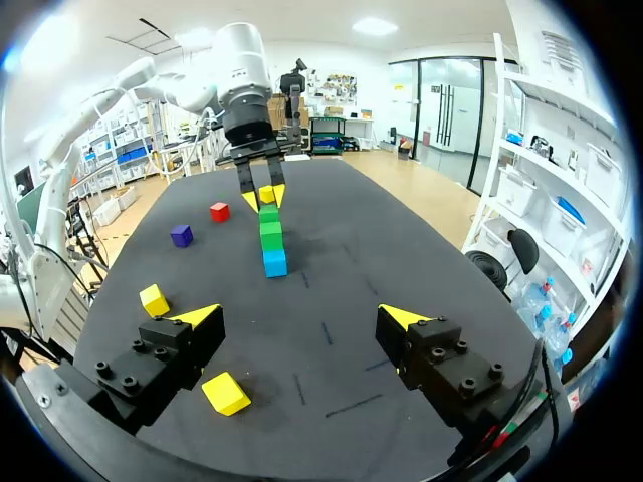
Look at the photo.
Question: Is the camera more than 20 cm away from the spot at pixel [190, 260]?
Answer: yep

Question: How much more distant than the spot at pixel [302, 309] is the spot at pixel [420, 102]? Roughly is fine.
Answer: 313 cm

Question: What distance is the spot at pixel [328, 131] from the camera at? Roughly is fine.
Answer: 421 cm

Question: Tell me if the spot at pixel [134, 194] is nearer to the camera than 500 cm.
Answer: yep

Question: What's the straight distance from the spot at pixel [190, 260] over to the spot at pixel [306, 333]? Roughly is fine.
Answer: 23 cm

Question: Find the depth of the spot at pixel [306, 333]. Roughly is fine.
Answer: 22 cm

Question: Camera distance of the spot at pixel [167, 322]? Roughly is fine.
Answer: 7 cm

